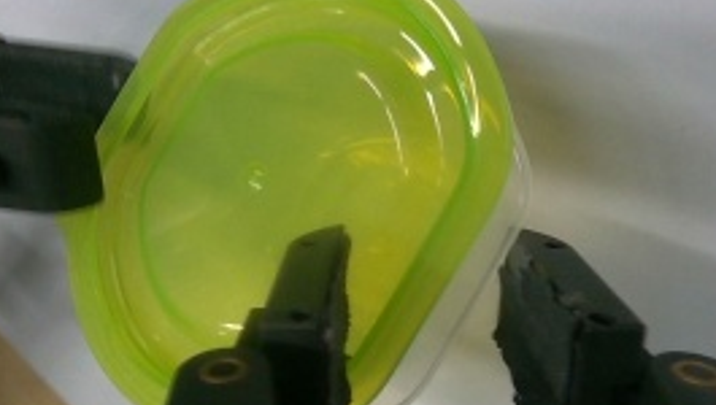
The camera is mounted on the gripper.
Input: distance from camera to point column 198, row 271? (Unit: m)
Output: 0.127 meters
Input: is the camera less than 0.2 meters away from point column 528, row 28
Yes or no?
Output: yes
Input: Along the viewing direction, how far away is point column 266, row 373? (Unit: m)
Output: 0.067 meters
Input: Measure how far point column 28, row 147 and point column 9, row 373 are from each other. (Unit: m)
Output: 0.215 meters
Input: Who is nearer to the camera, point column 9, row 373 or point column 247, row 247?
Output: point column 247, row 247
Input: What depth would a depth sensor at the camera report for point column 28, row 147? (Unit: m)
Output: 0.108 meters
Input: In three-dimensional space, how far apart are point column 528, row 28 and point column 449, row 52? (Unit: m)
Output: 0.071 meters
